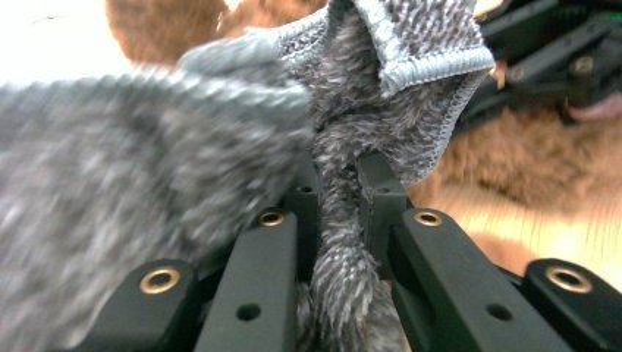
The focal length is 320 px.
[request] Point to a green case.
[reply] There isn't a green case in this view.
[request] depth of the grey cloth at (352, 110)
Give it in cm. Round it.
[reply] 11 cm
